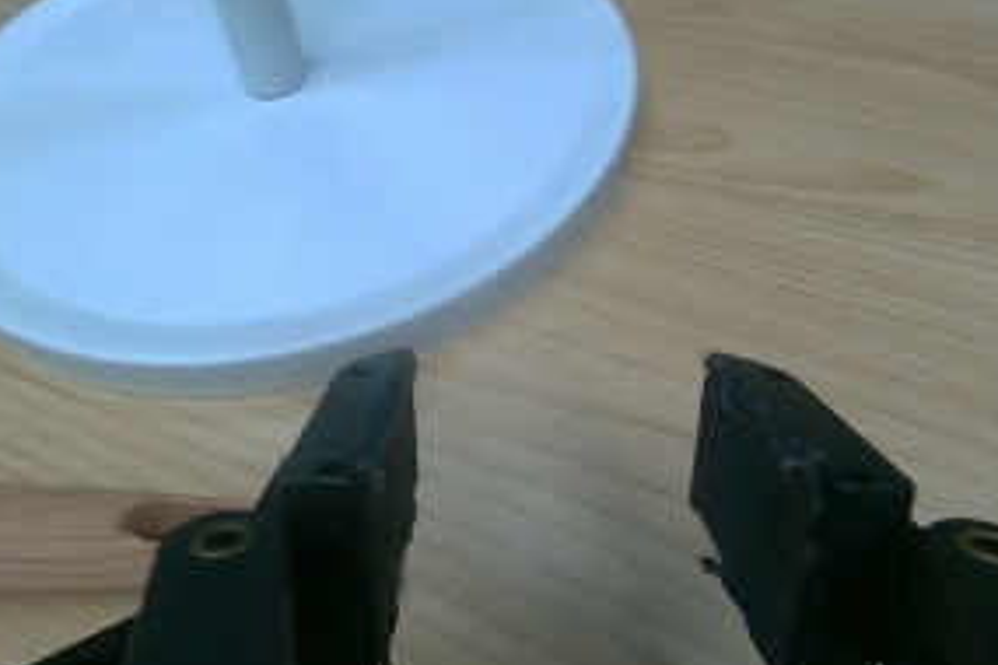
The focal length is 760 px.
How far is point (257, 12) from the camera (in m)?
0.201
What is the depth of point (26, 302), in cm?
17.8
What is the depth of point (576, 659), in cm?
13.4
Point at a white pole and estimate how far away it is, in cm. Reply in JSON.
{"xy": [274, 50], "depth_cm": 20.9}
